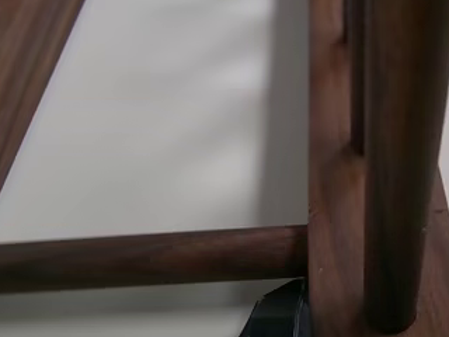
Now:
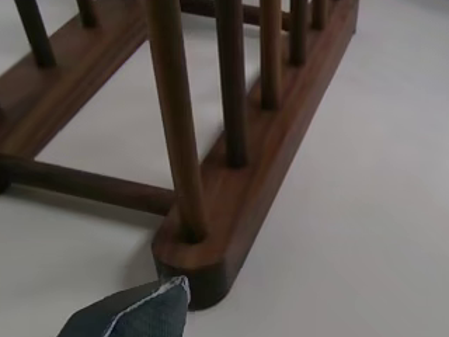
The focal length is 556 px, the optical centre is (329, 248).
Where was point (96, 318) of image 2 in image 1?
on the gripper
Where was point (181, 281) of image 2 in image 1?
on the gripper
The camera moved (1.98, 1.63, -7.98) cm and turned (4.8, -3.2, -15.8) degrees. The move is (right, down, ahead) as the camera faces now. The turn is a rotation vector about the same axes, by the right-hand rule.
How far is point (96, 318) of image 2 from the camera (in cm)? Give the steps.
In image 1: it moves with the camera, so can't triangulate
Estimated depth: about 7.5 cm
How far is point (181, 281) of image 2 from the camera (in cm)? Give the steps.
In image 1: it moves with the camera, so can't triangulate
Estimated depth: about 10.2 cm
